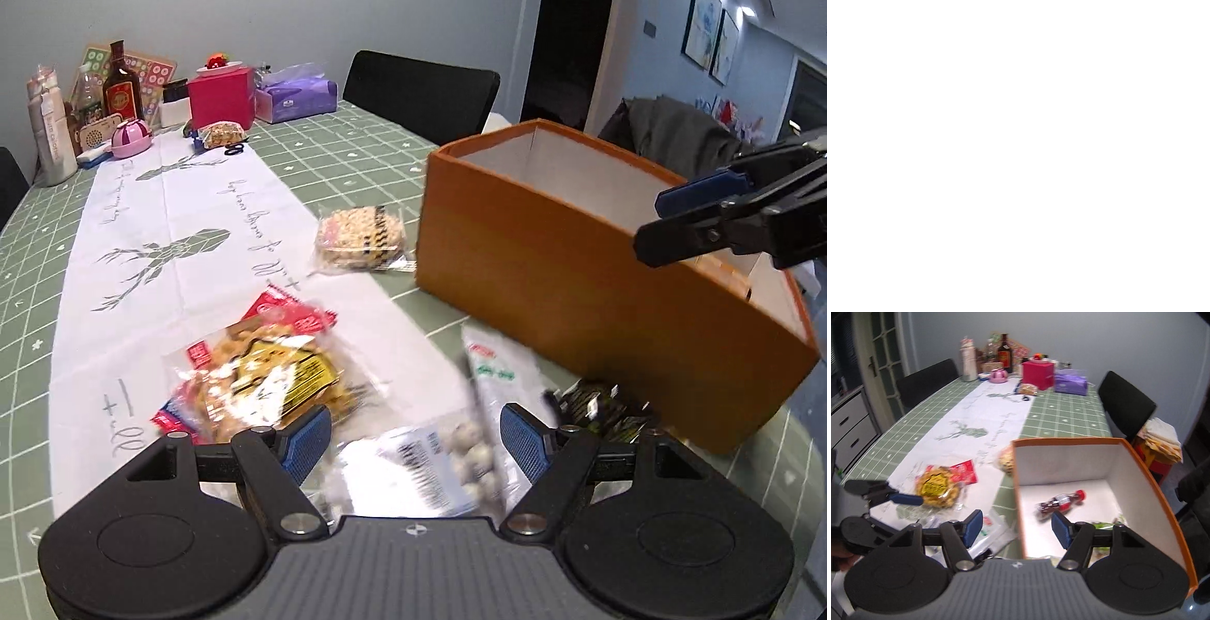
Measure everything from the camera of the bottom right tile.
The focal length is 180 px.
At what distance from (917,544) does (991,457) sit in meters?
0.364

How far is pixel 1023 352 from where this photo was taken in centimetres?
87.6

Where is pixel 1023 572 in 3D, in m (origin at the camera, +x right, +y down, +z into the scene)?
(0.001, 0.033, 0.051)

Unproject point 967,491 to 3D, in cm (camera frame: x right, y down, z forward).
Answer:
(-10.4, 4.1, 35.2)

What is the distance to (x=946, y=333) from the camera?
83.2 cm

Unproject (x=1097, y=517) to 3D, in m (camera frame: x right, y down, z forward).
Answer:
(0.150, 0.088, 0.306)

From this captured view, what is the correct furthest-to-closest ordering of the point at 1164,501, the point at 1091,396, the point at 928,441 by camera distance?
the point at 1091,396 > the point at 928,441 > the point at 1164,501

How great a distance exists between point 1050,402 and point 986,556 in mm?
591

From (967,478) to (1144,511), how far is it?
0.342 metres

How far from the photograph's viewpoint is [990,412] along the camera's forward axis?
583 mm

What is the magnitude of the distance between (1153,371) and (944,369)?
125.9 centimetres

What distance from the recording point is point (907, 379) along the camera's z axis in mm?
674

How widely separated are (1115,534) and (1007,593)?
0.216ft

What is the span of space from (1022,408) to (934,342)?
94.5cm

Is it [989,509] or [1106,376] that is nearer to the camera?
[989,509]

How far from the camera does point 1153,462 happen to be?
76.6 cm

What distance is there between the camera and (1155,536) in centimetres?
20.4

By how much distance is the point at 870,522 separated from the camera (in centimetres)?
14.6

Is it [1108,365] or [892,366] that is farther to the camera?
[892,366]

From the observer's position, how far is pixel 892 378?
123.7 cm

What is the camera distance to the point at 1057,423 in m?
0.533

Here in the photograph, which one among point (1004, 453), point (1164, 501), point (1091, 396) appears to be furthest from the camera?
point (1091, 396)

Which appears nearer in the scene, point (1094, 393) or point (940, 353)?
point (1094, 393)
